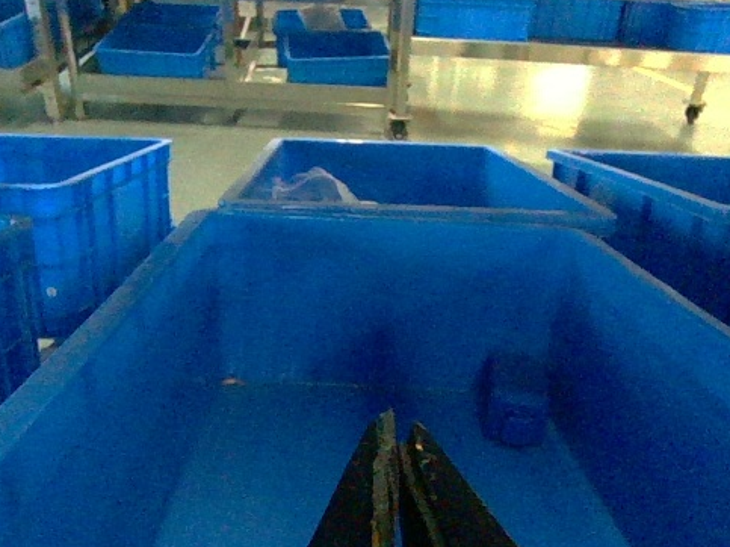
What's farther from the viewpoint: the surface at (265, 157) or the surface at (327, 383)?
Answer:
The surface at (265, 157)
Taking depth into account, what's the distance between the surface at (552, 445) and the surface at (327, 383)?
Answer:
About 7.7 in
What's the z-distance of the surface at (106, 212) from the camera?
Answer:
About 27.2 in
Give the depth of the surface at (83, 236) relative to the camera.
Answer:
About 24.7 in
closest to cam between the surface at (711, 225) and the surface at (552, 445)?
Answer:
The surface at (552, 445)
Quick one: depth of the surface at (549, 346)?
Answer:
About 20.4 in
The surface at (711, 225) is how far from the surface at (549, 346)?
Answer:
About 7.8 in
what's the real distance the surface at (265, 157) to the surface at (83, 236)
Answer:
About 9.8 in
